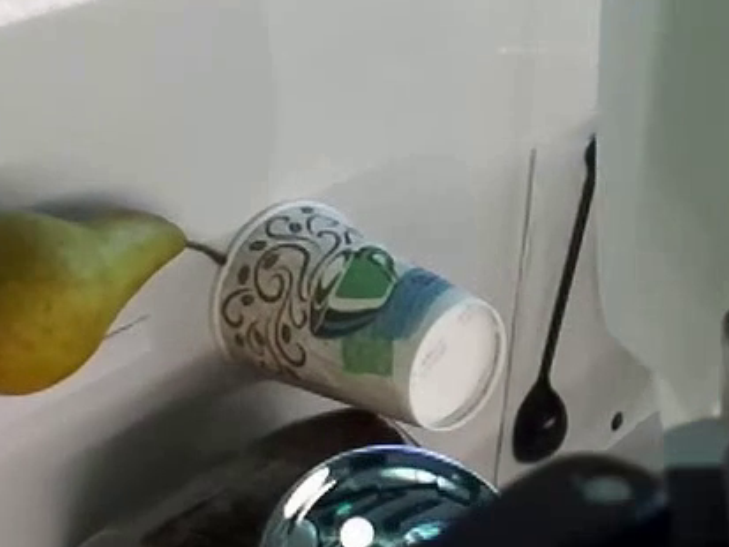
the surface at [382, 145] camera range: 25.6 in
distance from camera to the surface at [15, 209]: 20.7 in
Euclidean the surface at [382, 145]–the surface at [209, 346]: 5.2 in
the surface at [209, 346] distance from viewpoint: 24.1 in
